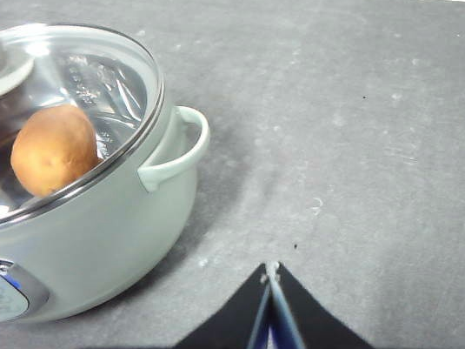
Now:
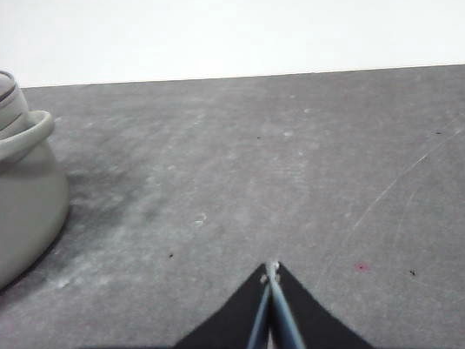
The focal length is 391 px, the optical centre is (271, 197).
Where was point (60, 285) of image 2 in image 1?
[200, 264]
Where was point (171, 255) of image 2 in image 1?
[296, 246]
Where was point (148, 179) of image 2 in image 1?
[256, 142]
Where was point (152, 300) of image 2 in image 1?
hidden
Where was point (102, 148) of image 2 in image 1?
[200, 87]
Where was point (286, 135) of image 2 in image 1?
[394, 98]
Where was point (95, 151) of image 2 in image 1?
[192, 90]
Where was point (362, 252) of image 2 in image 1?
out of view
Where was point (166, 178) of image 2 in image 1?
[274, 143]
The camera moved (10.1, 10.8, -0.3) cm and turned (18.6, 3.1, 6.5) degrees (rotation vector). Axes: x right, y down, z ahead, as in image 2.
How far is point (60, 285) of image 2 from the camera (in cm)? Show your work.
In image 1: (200, 264)
Lens distortion: small
With the camera's turn undone = (200, 264) rotated by (-18.6, -3.1, -6.5) degrees = (185, 420)
Parallax in y = 420 - 285 = 135 px
Pixels from centre = 420 - 197 = 223 px
Depth = (focal length * move down - pixels from centre * move ahead) / parallax = (391 * 10.8 - 223 * (-0.3)) / 135 = (4222.8 - (-66.9)) / 135 = 4289.7 / 135 = 31.8 cm
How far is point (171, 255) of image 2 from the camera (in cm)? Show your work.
In image 1: (296, 246)
Lens distortion: small
With the camera's turn undone = (296, 246) rotated by (-18.6, -3.1, -6.5) degrees = (290, 383)
Parallax in y = 383 - 255 = 128 px
Pixels from centre = 383 - 197 = 186 px
Depth = (focal length * move down - pixels from centre * move ahead) / parallax = (391 * 10.8 - 186 * (-0.3)) / 128 = (4222.8 - (-55.8)) / 128 = 4278.6 / 128 = 33.4 cm
